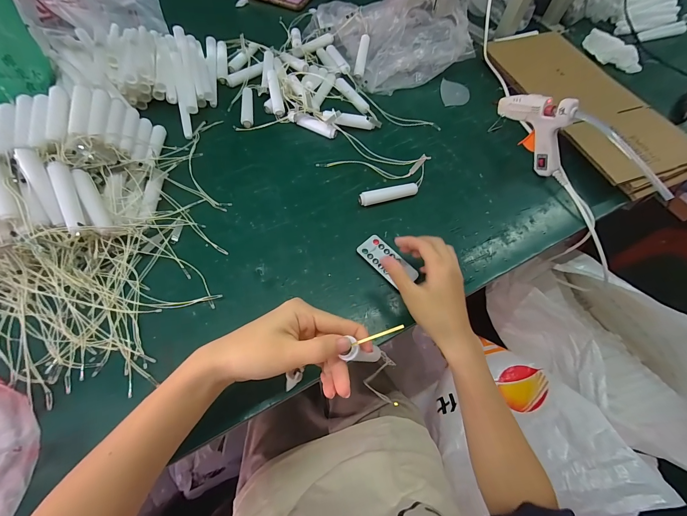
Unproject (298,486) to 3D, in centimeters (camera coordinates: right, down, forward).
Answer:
(-7.1, 36.5, 48.2)

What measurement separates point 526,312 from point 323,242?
0.475 m

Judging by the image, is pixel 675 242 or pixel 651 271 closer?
pixel 675 242

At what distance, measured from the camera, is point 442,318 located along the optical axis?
308mm

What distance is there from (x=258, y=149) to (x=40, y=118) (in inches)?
10.75

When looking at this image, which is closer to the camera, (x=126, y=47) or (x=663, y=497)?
(x=663, y=497)

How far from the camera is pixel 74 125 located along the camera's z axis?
1.265 feet

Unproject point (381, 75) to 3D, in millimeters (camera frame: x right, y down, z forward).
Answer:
(73, -350, 577)

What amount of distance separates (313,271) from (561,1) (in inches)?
36.05

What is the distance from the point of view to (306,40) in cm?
61.5

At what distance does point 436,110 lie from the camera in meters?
0.568

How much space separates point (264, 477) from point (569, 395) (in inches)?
20.96

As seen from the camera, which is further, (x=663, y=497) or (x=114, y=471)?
(x=663, y=497)

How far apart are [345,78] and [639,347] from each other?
92.5cm

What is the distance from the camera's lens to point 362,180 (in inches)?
18.69

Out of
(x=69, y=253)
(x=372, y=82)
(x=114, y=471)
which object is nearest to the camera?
(x=114, y=471)

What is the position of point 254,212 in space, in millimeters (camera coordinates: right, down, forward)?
(-128, -66, 435)

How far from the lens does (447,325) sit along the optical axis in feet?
1.006

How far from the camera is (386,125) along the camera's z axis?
53.2 cm

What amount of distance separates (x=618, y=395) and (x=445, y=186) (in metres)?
0.590

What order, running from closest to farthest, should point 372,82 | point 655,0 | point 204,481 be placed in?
point 372,82, point 204,481, point 655,0

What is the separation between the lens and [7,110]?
1.286 ft

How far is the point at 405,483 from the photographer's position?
43.5cm
